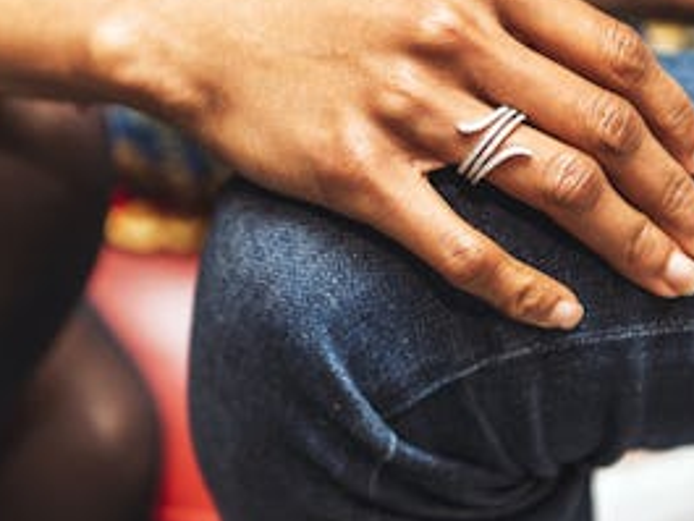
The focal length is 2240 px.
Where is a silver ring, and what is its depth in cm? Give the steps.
Position in the image: (491, 142)
Edges: (467, 179), (514, 111)
Apparent size = √((514 - 467)² + (179 - 111)²) = 83 px
Physical size ≈ 2.2 cm
Depth = focal length × physical size / apparent size = 2240 × 2.2 / 83 = 59.4 cm
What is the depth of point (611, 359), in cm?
61.7
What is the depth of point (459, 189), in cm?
61.1
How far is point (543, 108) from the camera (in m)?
0.60
